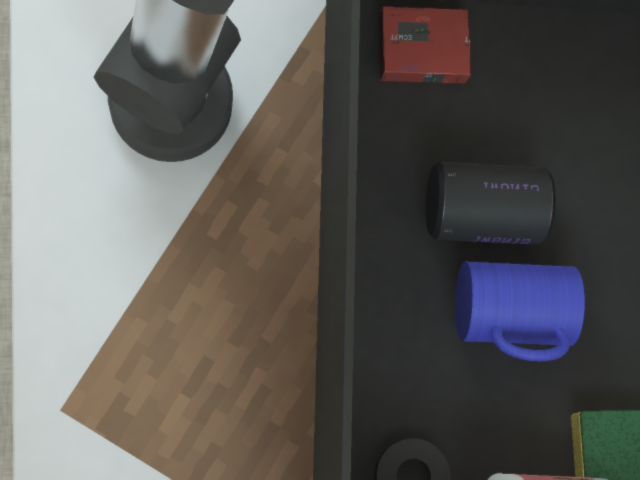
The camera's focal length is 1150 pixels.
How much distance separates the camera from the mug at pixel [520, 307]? Around 1.040 m
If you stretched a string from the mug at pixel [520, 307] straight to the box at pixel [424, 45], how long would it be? Around 0.283 m
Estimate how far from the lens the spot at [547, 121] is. Around 1.161 m
